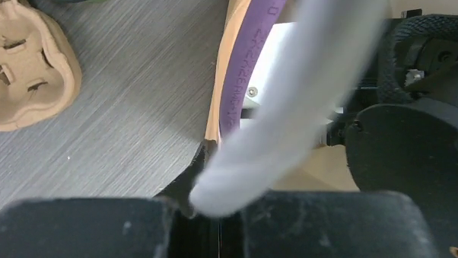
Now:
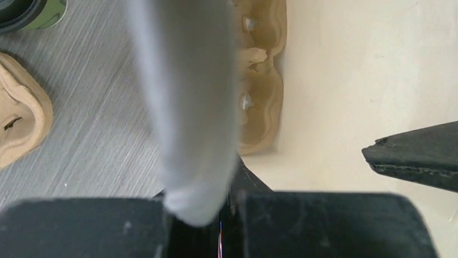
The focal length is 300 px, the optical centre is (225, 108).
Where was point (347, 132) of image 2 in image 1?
hidden
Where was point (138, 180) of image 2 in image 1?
[140, 171]
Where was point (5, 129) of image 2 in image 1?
[29, 90]
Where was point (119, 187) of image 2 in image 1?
[119, 173]
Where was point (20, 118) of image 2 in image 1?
[46, 83]
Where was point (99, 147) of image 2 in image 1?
[111, 129]
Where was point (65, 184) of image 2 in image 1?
[68, 157]
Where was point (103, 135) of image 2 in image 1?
[119, 119]
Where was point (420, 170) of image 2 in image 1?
moved
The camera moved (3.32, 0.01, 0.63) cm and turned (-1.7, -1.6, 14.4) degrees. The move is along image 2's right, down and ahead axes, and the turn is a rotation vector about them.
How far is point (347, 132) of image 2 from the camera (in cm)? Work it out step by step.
In image 1: hidden, so can't triangulate
Estimated depth ≈ 23.7 cm
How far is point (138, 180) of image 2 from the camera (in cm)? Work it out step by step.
In image 1: (140, 171)
Lens distortion: small
Without the rotation = (140, 171) rotated by (1.7, 1.6, -14.4) degrees = (166, 179)
Parallax in x = 166 - 138 = 28 px
Pixels from centre = 166 - 225 = -59 px
Depth = (focal length · move right - pixels from centre · move ahead) / parallax = (300 · 3.32 - (-59) · 0.63) / 28 = (996 - (-37.17)) / 28 = 1033.17 / 28 = 36.9 cm
